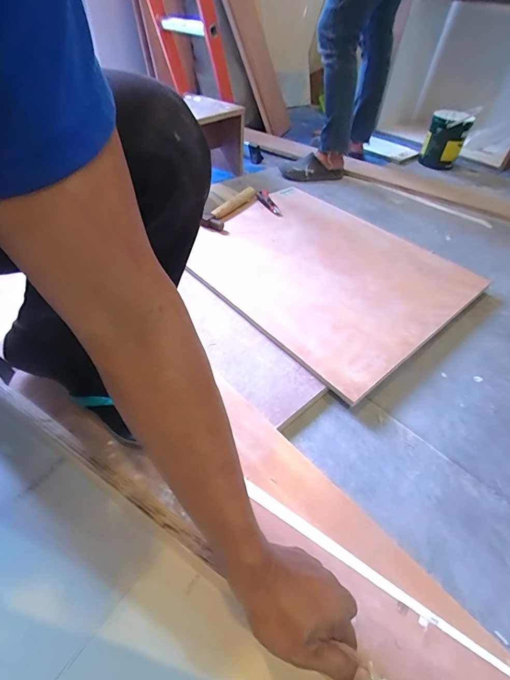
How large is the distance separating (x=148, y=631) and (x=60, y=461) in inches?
10.03

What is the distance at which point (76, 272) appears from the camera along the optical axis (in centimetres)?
20.5

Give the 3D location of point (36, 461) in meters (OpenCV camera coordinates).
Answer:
(-0.321, 0.178, 0.515)

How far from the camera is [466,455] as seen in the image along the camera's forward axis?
61.6 centimetres

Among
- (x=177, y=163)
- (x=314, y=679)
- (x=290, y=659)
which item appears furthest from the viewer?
(x=314, y=679)

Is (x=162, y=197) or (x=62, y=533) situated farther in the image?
(x=62, y=533)

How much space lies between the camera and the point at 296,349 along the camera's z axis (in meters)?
0.737

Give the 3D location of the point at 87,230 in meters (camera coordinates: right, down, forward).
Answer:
(-0.092, -0.060, 0.193)

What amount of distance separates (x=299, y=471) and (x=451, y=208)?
123.7cm

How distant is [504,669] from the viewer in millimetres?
371

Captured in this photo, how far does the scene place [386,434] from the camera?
0.646 m

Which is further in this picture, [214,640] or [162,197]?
[214,640]

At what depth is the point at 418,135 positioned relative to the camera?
1826mm

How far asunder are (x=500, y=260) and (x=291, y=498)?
0.980 m

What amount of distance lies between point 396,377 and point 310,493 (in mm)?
346

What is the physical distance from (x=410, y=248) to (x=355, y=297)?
317 mm

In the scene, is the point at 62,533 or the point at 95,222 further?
the point at 62,533

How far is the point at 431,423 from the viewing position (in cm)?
65.9

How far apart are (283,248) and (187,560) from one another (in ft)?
2.684

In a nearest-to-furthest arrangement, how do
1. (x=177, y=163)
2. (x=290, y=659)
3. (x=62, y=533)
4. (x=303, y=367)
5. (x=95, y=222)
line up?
(x=95, y=222)
(x=177, y=163)
(x=290, y=659)
(x=62, y=533)
(x=303, y=367)

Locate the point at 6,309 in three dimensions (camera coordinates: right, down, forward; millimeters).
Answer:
(-537, -67, 759)

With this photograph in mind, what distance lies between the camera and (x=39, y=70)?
0.154m

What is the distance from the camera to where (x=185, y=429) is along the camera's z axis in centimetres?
27.1
